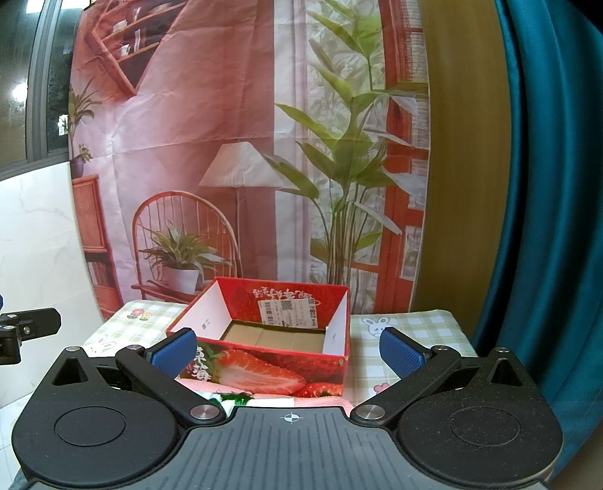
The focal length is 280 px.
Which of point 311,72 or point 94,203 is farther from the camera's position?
point 94,203

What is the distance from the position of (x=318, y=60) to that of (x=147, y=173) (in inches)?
23.87

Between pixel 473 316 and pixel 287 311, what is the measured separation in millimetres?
587

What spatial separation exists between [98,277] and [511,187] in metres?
1.507

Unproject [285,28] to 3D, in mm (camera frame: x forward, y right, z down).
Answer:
(545, -5, -612)

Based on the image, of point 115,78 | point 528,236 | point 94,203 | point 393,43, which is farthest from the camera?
point 94,203

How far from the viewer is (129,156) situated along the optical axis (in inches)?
30.41

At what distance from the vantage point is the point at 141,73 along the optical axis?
65.6 centimetres

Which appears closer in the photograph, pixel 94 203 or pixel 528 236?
pixel 528 236

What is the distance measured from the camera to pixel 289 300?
0.626 metres

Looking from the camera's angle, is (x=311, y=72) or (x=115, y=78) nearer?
(x=311, y=72)

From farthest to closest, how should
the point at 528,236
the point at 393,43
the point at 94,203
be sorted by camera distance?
the point at 94,203 > the point at 393,43 > the point at 528,236

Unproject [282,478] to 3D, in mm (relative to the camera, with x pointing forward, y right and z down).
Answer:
(38, -1, 37)

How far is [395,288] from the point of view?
2.450ft

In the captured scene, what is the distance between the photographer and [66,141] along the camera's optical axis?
0.931 m

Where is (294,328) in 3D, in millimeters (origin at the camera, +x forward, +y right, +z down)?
(653, 16, 157)

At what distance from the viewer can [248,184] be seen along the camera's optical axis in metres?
0.731

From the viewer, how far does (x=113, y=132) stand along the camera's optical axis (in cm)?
75.3

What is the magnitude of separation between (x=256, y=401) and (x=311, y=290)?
26.9 cm

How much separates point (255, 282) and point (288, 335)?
0.145 metres

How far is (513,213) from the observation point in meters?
0.560

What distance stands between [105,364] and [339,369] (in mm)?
369

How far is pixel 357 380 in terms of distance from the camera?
0.498 meters
